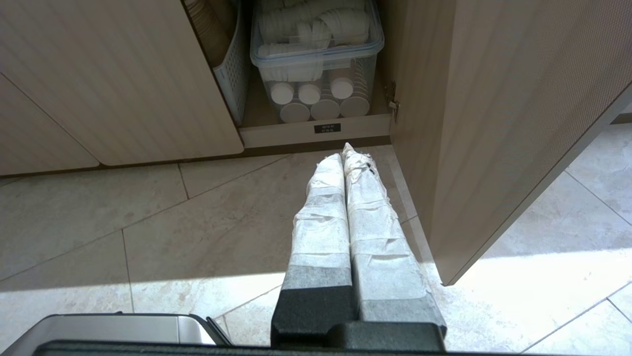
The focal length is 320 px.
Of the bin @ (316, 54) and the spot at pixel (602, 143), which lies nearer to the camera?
The bin @ (316, 54), I think.
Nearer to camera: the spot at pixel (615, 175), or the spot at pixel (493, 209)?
The spot at pixel (493, 209) is closest.
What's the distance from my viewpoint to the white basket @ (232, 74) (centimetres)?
It's 80.9 centimetres away.
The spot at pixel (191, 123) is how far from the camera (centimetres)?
Looks like 79.3 centimetres.
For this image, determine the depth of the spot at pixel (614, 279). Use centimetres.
Depth: 67.5 centimetres.
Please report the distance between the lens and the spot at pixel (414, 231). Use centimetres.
Its depth is about 76.9 centimetres.
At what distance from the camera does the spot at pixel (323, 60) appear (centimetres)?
It's about 70.1 centimetres away.
